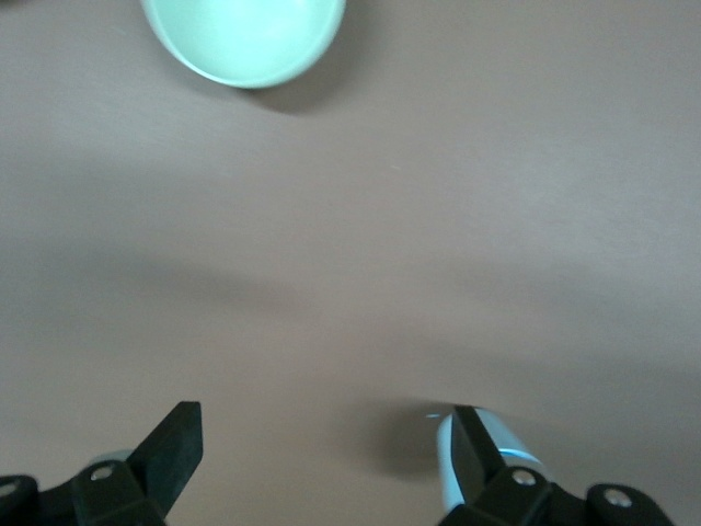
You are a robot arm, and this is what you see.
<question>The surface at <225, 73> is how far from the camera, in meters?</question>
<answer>Around 0.31 m</answer>
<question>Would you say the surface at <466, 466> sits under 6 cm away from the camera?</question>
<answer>No</answer>
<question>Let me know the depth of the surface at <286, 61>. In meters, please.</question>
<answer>Around 0.31 m</answer>
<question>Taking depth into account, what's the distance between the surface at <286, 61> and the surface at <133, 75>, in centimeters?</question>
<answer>Around 14 cm</answer>
